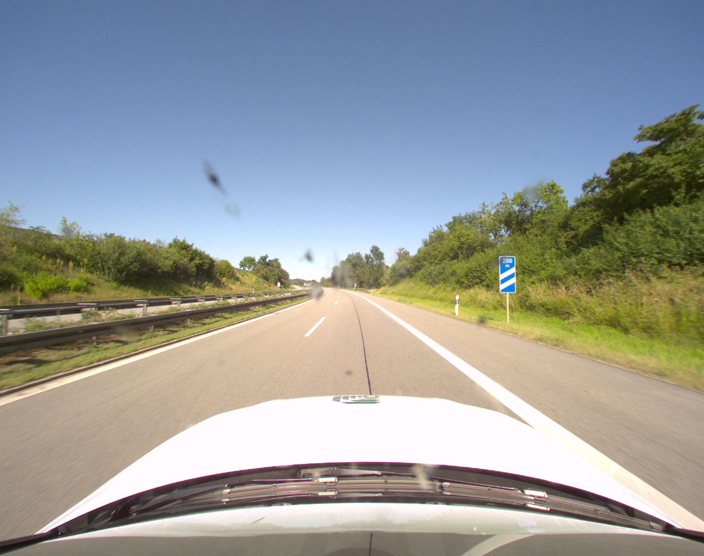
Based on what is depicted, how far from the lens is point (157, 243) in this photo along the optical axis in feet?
134

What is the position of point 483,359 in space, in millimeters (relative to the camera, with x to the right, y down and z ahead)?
(2664, 1629, 5828)

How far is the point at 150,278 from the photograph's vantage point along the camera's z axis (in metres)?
36.3

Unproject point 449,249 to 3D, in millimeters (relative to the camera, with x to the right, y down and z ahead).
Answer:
(14255, -4078, 42371)

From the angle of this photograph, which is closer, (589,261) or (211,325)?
(211,325)

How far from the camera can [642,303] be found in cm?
884

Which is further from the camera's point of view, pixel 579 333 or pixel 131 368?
pixel 579 333

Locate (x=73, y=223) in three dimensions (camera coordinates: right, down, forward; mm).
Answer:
(-26861, -5159, 28202)

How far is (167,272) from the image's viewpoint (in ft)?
132

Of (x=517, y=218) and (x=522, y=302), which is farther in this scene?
(x=517, y=218)

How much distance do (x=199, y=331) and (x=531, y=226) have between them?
2651cm

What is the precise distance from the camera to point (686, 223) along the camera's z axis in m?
9.57

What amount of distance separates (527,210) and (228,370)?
2918cm

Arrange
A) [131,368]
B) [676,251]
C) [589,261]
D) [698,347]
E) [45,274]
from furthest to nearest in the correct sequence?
[45,274]
[589,261]
[676,251]
[698,347]
[131,368]

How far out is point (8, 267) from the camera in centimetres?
2088

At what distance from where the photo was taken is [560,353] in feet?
20.4

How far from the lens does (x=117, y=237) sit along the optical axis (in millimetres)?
30135

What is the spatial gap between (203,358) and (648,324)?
40.5ft

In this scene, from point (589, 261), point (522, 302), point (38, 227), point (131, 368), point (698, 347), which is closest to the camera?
point (131, 368)

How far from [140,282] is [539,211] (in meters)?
42.0

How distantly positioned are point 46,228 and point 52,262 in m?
3.05

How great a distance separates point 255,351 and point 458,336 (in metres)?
5.72

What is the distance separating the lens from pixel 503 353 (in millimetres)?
6257
